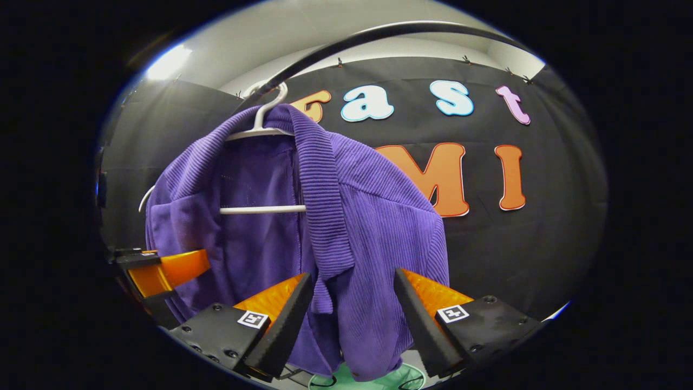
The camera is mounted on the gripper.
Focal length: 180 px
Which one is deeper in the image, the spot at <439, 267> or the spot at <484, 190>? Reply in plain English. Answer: The farther one is the spot at <484, 190>.
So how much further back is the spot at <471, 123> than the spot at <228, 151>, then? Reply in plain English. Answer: 0.362 meters more distance.
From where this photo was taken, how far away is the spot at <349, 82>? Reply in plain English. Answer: The depth is 0.719 meters.
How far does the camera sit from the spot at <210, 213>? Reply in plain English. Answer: Estimated at 0.162 meters.
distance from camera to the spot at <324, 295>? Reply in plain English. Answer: Estimated at 0.160 meters.
